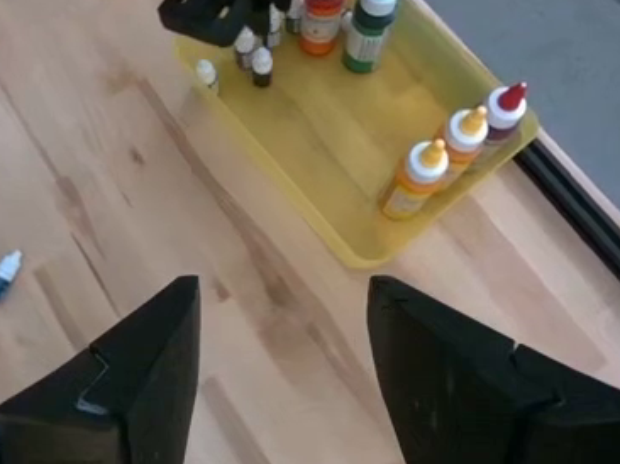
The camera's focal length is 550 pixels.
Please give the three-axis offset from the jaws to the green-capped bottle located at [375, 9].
9.4 centimeters to the right, 5.2 centimeters up, 36.8 centimeters forward

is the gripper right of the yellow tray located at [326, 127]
No

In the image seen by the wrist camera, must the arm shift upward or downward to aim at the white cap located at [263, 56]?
Up

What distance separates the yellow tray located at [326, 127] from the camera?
50.2 centimeters

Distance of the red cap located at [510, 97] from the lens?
38.9 centimeters

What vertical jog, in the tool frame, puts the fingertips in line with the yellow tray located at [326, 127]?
5.1 centimeters down

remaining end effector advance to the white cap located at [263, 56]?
40.2 centimeters

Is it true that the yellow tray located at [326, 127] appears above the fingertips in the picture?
Yes

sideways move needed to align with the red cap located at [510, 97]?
18.0 centimeters to the right

